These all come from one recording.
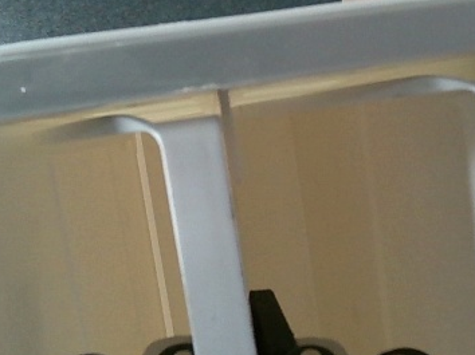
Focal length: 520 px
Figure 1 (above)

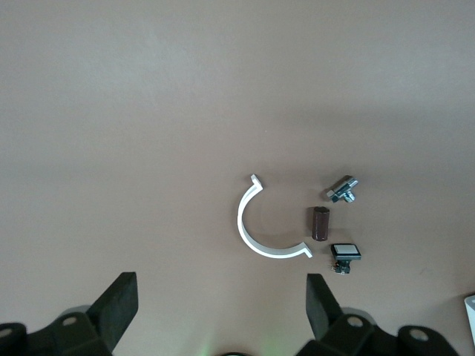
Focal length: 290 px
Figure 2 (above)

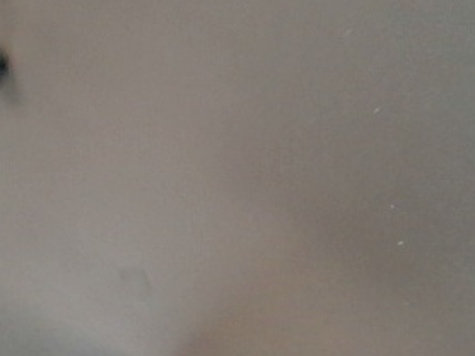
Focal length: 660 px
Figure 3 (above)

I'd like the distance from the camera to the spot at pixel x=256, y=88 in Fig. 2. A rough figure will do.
49 cm
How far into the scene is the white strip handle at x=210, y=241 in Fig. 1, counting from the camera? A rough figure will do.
11 cm
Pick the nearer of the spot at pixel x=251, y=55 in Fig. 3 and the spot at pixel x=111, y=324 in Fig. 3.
The spot at pixel x=251, y=55 in Fig. 3
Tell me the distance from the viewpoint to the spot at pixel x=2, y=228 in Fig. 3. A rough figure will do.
44 cm
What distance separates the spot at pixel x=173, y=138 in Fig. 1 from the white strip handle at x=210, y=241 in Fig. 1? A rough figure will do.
2 cm
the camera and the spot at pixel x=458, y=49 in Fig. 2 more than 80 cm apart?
No
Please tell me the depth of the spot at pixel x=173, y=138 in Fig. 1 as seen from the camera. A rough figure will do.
10 cm
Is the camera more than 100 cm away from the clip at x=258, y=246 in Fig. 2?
No
